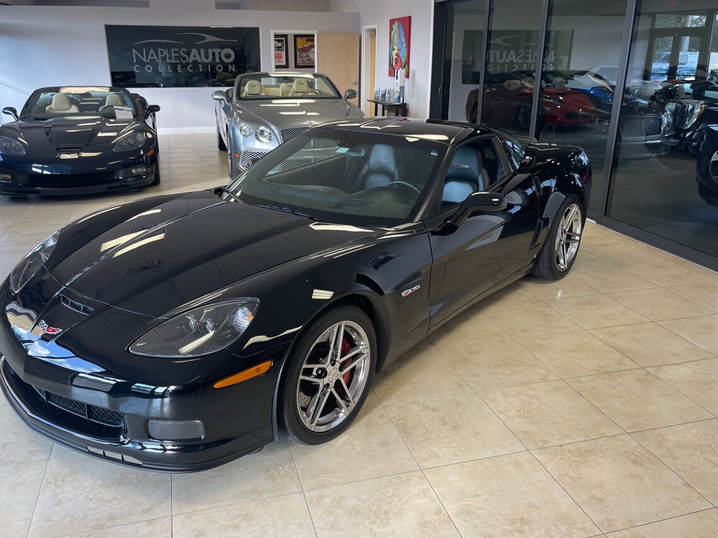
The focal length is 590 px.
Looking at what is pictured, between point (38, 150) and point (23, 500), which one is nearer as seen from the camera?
point (23, 500)

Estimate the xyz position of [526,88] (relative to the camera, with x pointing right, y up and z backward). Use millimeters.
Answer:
(2042, 2202, -7192)

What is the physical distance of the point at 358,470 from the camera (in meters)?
2.33

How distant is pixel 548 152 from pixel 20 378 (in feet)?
11.7

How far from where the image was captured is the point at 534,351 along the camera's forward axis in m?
3.35

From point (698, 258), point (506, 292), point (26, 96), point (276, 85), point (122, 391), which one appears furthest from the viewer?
point (26, 96)

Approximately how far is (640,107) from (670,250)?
54.0 inches

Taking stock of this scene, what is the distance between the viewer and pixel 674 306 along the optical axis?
405 cm

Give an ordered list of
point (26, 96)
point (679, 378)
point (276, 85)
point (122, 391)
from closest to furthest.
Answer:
point (122, 391) → point (679, 378) → point (276, 85) → point (26, 96)

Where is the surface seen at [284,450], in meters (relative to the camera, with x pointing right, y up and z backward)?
(-0.31, -0.75, -2.43)

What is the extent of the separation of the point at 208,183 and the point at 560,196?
4750 mm

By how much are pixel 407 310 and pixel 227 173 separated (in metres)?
5.98

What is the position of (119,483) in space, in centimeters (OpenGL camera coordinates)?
(-91, -82, -222)

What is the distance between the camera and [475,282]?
3.29 metres

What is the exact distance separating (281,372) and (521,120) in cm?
623

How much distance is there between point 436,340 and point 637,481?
4.35 feet

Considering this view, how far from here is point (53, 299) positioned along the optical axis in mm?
2233

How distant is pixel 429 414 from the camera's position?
2.71 meters

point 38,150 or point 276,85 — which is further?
point 276,85

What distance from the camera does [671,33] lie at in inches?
199

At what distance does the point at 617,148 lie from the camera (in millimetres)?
5822

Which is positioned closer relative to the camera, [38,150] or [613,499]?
[613,499]

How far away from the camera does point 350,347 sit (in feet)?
8.20
